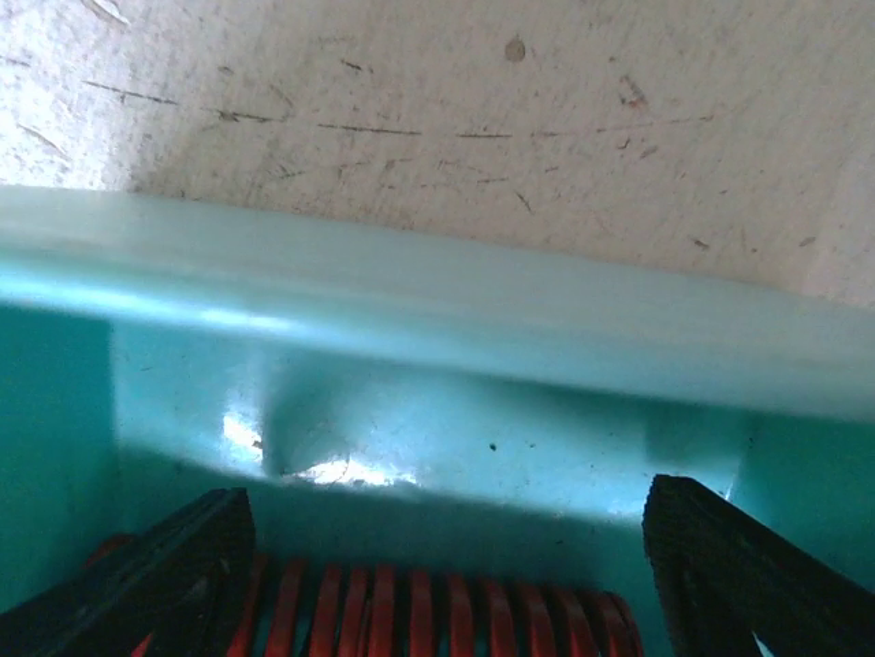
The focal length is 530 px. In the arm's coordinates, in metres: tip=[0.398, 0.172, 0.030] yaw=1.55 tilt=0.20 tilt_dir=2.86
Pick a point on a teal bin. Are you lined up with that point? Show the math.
Teal bin: at (442, 404)
Going straight down, the gripper lands at: (436, 470)
Error right in the image: about 0.002 m
Error up in the image: about 0.015 m
Image right, in the arm's axes = (cos(yaw), sin(yaw)) = (cos(1.55), sin(1.55)) = (0.021, 1.000)
Image up, in the arm's axes = (-sin(yaw), cos(yaw)) = (-1.000, 0.021)
Move = error right * image right + error up * image up = 0.002 * (0.021, 1.000) + 0.015 * (-1.000, 0.021) = (-0.015, 0.002) m
Target = tip + move = (0.398, 0.172) + (-0.015, 0.002) = (0.383, 0.174) m
Distance to move = sqrt((-0.015)^2 + 0.002^2) = 0.015 m
Lined up (within 0.02 m)? 0.015 < 0.02, so yes
